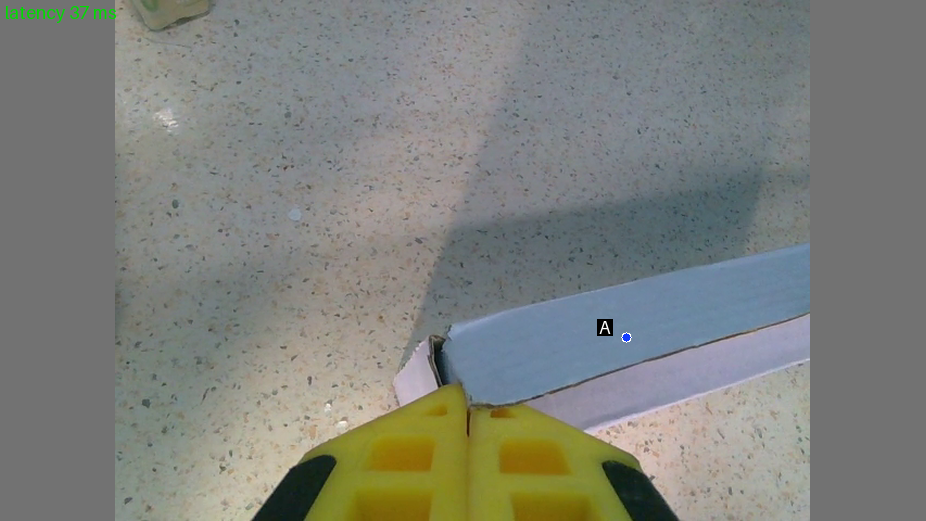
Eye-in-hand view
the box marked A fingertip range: 0.047 m.
